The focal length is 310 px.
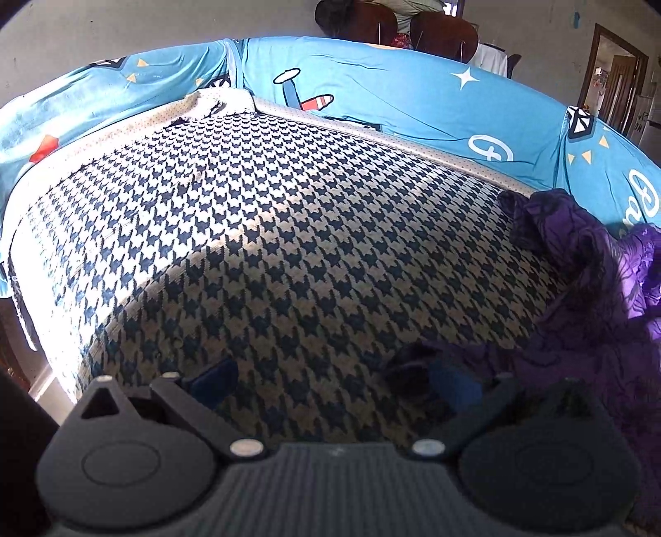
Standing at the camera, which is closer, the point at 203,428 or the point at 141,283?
the point at 203,428

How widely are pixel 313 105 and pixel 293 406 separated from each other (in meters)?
0.557

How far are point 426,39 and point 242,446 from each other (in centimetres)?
178.0

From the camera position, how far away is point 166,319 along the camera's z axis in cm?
19.3

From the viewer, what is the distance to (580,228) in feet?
0.712

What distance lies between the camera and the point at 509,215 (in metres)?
0.331

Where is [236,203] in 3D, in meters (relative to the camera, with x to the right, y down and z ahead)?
(-0.105, -0.085, 0.302)

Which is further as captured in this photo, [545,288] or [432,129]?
[432,129]

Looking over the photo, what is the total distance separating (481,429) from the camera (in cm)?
6.7

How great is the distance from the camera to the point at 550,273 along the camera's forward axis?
0.897 feet

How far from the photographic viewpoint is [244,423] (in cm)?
15.3

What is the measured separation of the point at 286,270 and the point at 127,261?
5.62 inches

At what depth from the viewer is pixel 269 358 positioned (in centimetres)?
18.5

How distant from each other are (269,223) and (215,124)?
341 millimetres

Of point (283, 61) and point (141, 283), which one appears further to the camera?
point (283, 61)

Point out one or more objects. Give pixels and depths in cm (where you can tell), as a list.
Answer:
- houndstooth cover (288, 231): 27.9 cm
- blue padded backrest (393, 90): 45.2 cm
- doorway (615, 90)
- purple garment (586, 289): 20.3 cm

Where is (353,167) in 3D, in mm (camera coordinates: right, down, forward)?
(22, -155, 386)

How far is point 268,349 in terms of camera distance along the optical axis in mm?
189
